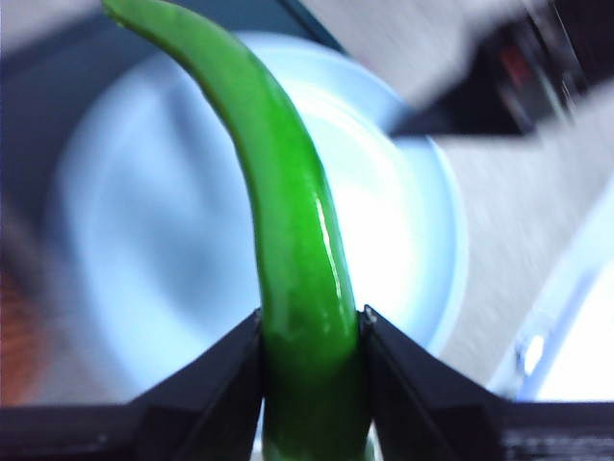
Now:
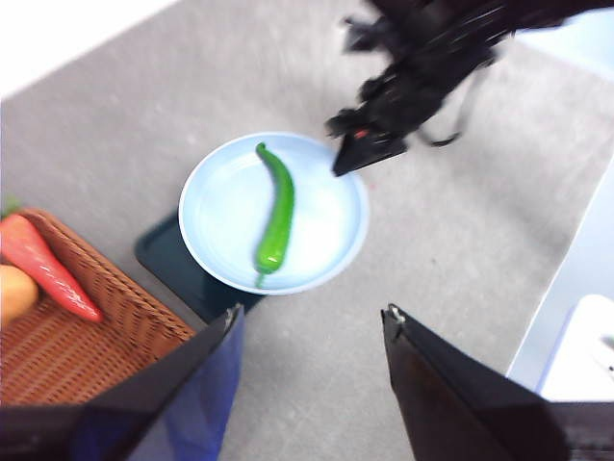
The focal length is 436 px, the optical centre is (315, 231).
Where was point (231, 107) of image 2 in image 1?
out of view
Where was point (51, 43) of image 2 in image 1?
out of view
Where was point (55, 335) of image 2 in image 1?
out of view
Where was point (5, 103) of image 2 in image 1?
out of view
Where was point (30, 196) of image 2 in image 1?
out of view
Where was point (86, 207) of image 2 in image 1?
out of view
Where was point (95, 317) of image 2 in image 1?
out of view
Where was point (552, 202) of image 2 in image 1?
[598, 128]
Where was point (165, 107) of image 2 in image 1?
out of view
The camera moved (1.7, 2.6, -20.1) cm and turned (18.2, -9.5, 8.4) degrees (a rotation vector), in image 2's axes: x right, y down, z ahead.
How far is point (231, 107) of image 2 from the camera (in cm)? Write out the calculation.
Same point in image 1: out of view, so can't triangulate
Estimated depth: about 67.2 cm
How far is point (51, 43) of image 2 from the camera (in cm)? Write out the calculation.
Same point in image 1: out of view, so can't triangulate
Estimated depth: about 67.7 cm
